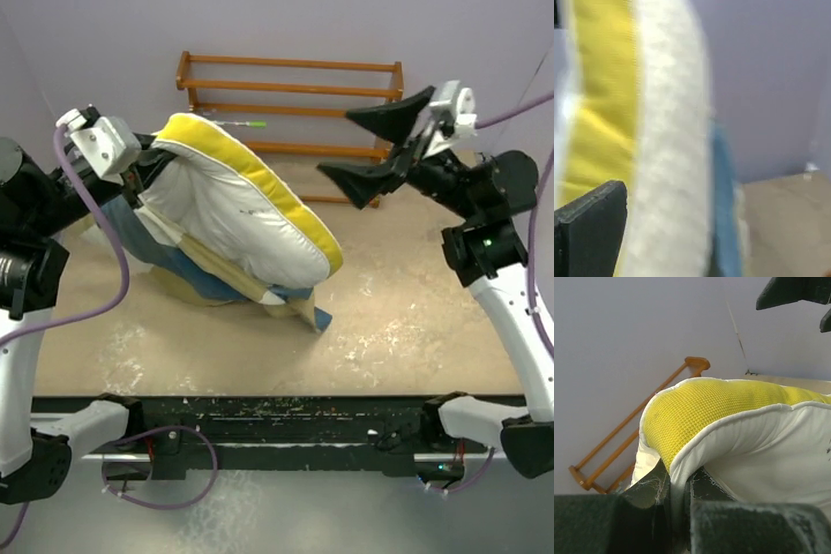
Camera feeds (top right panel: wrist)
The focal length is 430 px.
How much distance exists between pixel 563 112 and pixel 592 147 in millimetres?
28

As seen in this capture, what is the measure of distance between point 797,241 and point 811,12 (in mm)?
466

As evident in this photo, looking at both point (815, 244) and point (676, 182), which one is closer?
point (676, 182)

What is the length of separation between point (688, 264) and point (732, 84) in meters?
0.685

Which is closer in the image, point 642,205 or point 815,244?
point 642,205

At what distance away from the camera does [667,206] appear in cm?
23.2

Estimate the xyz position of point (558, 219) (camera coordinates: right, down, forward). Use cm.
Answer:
(-3.2, 2.0, 10.9)

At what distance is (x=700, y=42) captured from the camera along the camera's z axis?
280mm

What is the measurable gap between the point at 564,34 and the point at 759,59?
1.220 ft

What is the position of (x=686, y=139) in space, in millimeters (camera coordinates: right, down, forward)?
(-2, 1, 249)

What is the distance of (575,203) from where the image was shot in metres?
0.124

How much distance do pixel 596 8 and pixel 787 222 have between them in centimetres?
72.8

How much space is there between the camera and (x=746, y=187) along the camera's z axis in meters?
0.981

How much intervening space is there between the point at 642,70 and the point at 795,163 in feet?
2.906

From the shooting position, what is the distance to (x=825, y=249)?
0.819m

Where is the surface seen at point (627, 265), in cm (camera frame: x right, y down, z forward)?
(-3.0, 6.1, 21.2)

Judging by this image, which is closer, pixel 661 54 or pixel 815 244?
pixel 661 54

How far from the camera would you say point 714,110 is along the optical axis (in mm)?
914

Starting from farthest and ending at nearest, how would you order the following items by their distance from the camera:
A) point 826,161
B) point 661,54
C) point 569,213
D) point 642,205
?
point 826,161 > point 661,54 > point 642,205 > point 569,213

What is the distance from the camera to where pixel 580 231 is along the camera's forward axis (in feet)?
0.380

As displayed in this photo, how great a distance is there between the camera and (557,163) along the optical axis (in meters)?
0.226

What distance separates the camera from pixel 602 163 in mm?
219

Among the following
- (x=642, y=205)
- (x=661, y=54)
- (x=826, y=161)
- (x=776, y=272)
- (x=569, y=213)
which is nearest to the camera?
(x=569, y=213)
